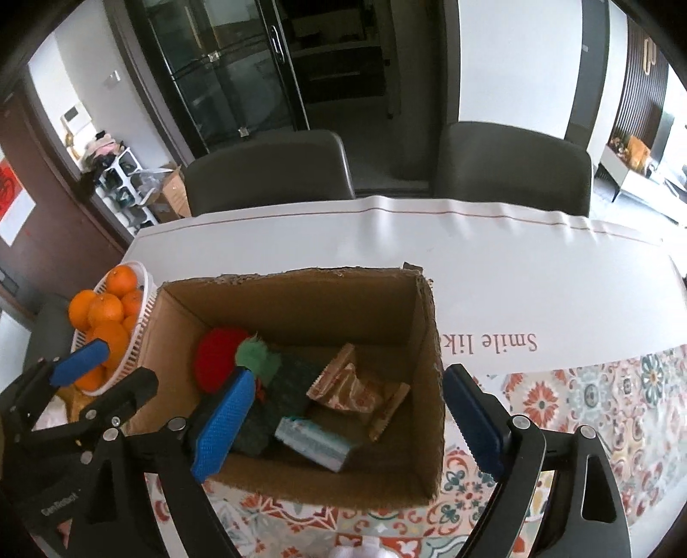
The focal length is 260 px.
How far from the camera would you say the red fuzzy ball @ (217, 359) is in inches?

9.0 inches.

Depth estimate for the open cardboard box @ (430, 365), please. In inches, please.

6.1 inches.

Depth reading at the surface at (212, 493) in inches?

9.2 inches.

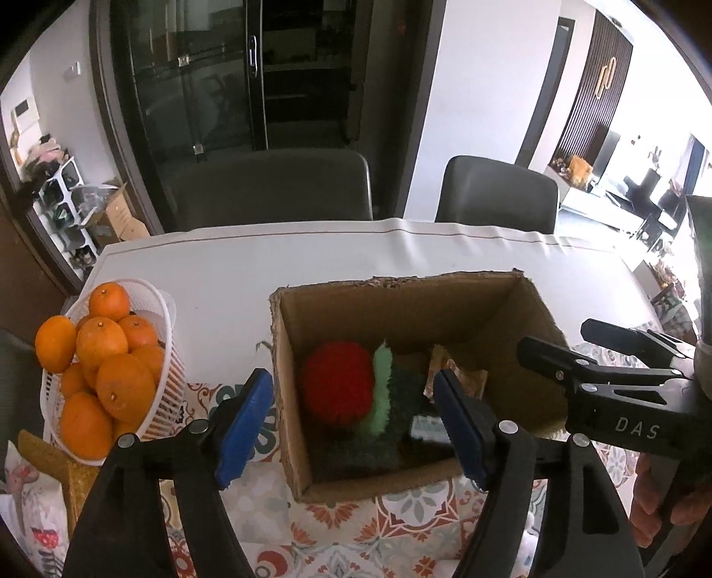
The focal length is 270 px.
How far from the camera would you say the red fuzzy ball @ (336, 385) is in inches?

8.7 inches.

Depth estimate for the surface at (278, 468), please. In inches, please.

9.9 inches.

Depth reading at the surface at (344, 154) in inches?

17.2 inches.

